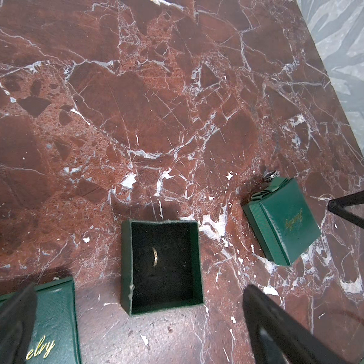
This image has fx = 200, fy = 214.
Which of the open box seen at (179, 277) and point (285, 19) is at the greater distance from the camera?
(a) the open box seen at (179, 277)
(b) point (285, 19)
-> b
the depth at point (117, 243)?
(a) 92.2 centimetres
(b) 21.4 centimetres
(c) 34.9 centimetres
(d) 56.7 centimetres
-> b
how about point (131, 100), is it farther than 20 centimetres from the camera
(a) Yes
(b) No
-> a
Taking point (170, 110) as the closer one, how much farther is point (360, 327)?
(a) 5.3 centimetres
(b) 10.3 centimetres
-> b
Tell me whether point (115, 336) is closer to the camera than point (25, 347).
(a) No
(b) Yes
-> a
